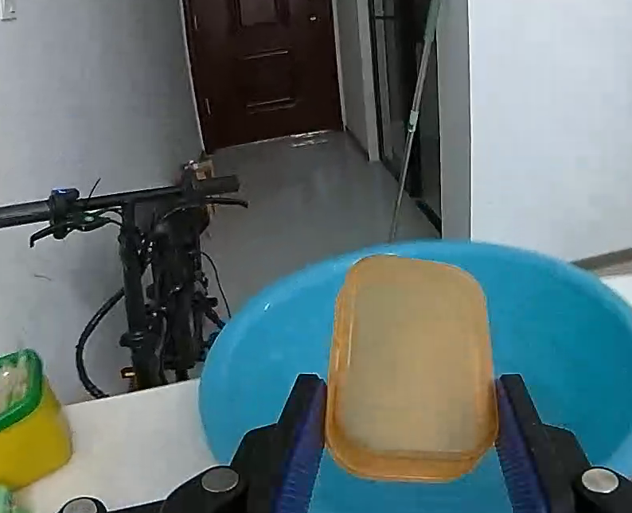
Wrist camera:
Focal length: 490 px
Query: which one closer to camera, the point at (286,328) or the point at (296,68)? Tell me briefly.
Result: That's the point at (286,328).
Query: which one closer to camera, the point at (247,215) or the point at (324,166)? Tell me briefly.
Result: That's the point at (247,215).
Query: which one closer to camera, the blue basin @ (578,352) or the flat orange plastic lid @ (411,368)? Tell me briefly.
Result: That's the flat orange plastic lid.
Query: which one closer to camera, the point at (282,171) or the point at (500,68)? Tell me briefly.
Result: That's the point at (500,68).
